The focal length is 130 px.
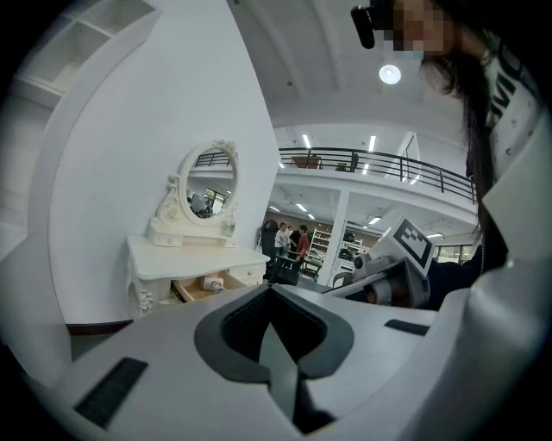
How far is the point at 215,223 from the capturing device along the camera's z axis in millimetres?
1008

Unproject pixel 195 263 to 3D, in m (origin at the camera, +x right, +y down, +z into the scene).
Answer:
(-0.394, 0.213, 0.580)

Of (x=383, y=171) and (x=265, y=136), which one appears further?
(x=383, y=171)

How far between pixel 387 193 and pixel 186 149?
357.2cm

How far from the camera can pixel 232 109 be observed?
87.6cm

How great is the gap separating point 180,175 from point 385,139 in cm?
574.5

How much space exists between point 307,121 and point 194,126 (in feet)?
14.212

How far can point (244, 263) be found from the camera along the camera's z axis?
830mm

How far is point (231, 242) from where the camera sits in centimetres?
107.4

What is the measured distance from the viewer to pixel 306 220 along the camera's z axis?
18.494ft

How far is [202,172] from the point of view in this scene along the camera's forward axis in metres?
0.845

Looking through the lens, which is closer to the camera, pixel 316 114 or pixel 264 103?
pixel 264 103

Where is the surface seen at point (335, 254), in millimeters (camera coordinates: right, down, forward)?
(1414, 771, 2762)

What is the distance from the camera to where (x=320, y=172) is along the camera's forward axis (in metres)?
3.110

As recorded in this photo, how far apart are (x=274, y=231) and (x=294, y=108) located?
417.2 centimetres

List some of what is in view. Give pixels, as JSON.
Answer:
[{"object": "oval mirror", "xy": [211, 184]}]

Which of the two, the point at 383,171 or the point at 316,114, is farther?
the point at 316,114

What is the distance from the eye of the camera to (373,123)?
2.761 meters
